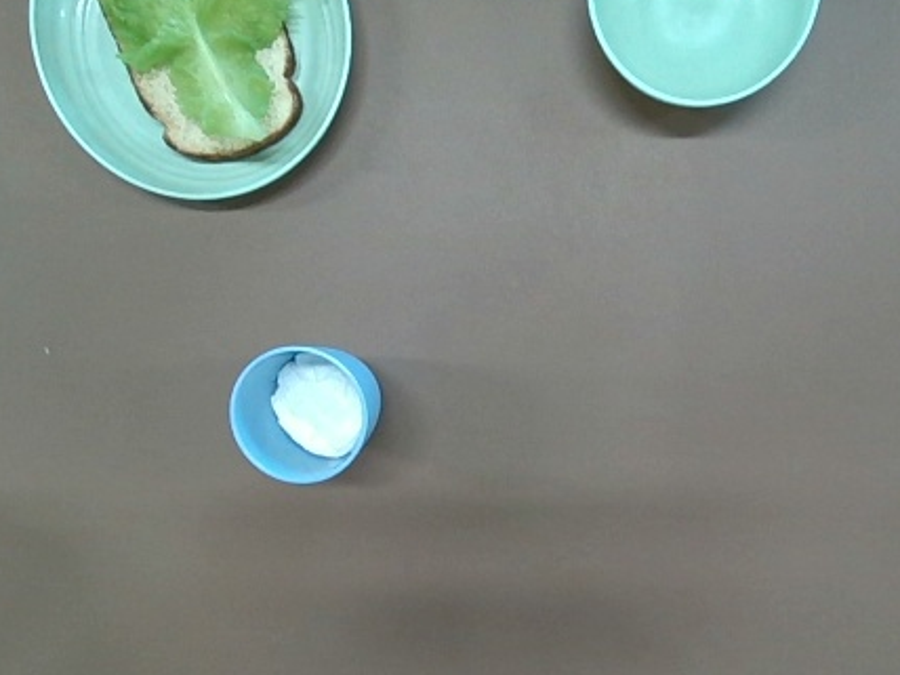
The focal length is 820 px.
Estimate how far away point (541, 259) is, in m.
0.547
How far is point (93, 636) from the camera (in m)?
0.595
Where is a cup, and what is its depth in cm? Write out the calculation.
Pixel: (255, 427)
Edges: (230, 414), (377, 414)
Apparent size = 377 - 230 = 147 px
True size ≈ 8.6 cm
Distance = focal length * true size / apparent size = 820 * 8.6 / 147 = 48.0 cm
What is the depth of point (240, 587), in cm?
58.8
